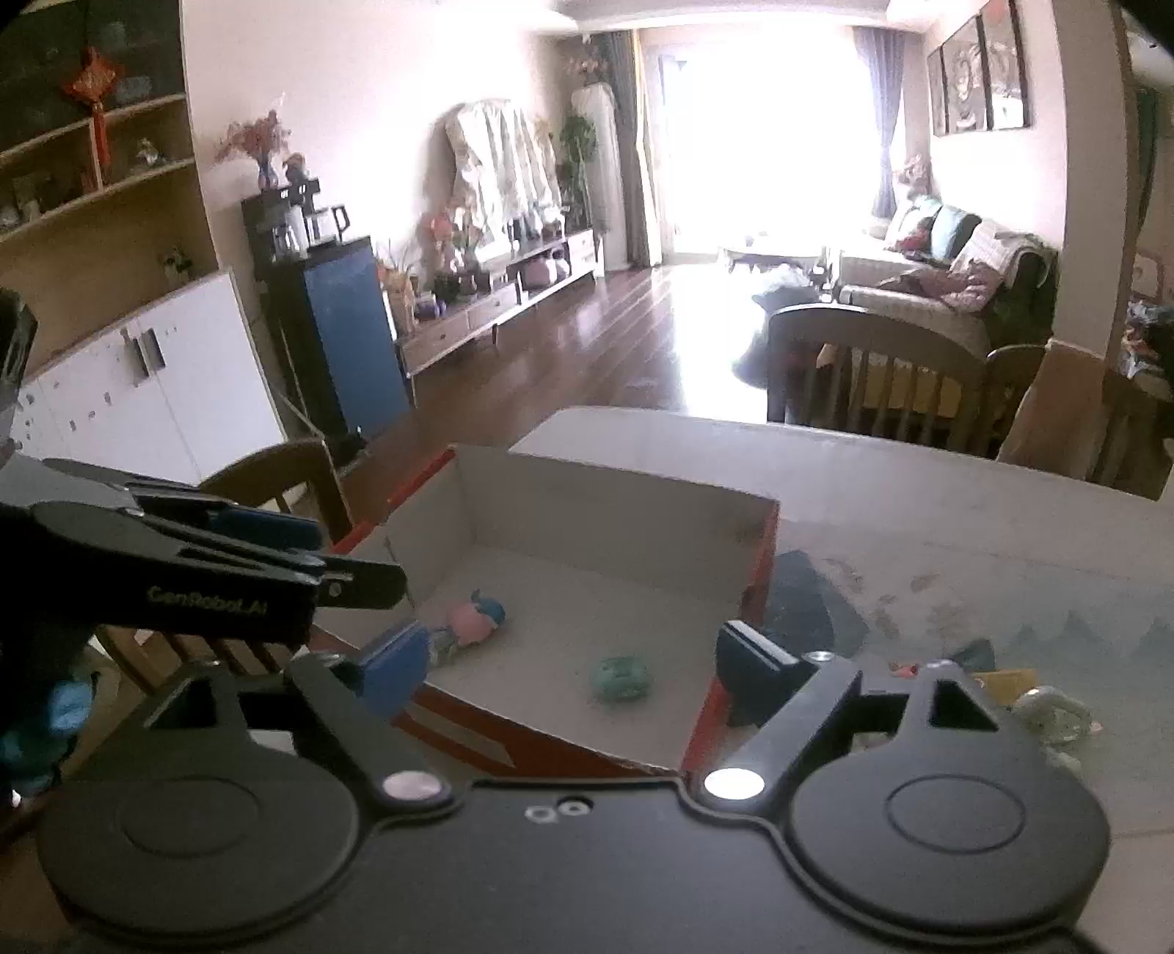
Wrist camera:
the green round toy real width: 40 millimeters
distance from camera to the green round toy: 361 millimeters
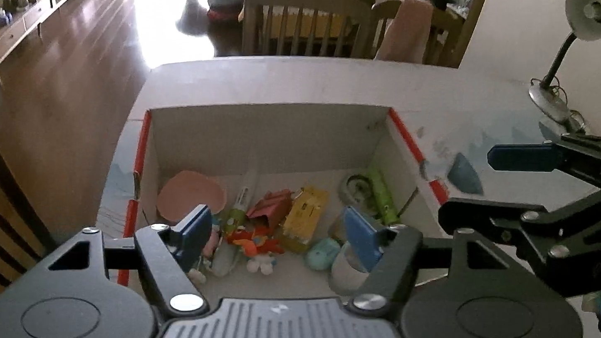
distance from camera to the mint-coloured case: 305 millimeters
